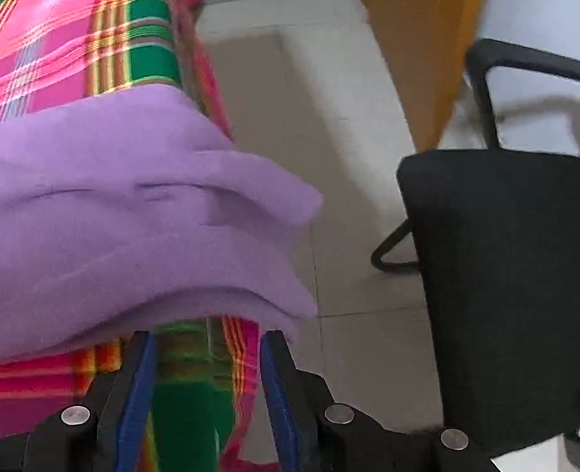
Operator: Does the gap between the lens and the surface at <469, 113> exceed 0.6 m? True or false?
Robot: true
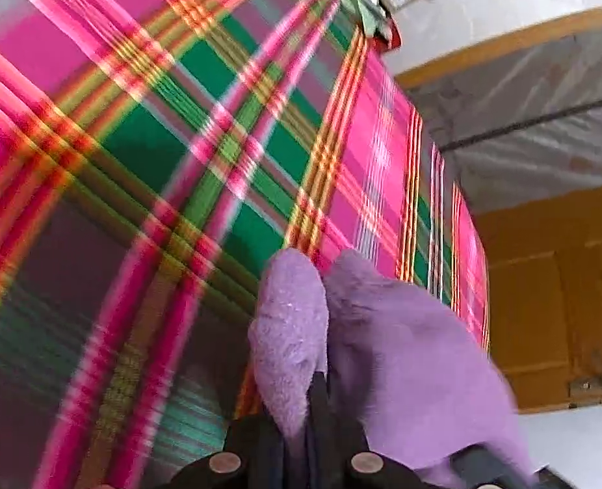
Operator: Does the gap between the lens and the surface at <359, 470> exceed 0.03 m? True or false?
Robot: true
